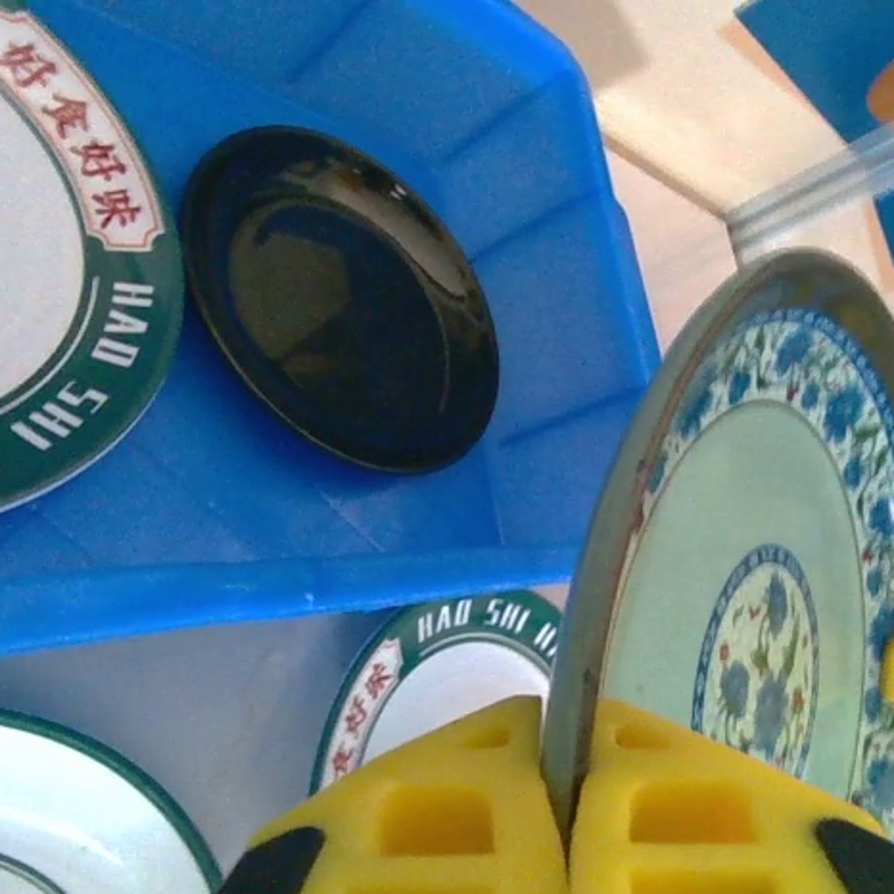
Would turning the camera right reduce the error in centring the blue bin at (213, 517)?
no
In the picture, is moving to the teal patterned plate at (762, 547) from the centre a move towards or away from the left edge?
away from
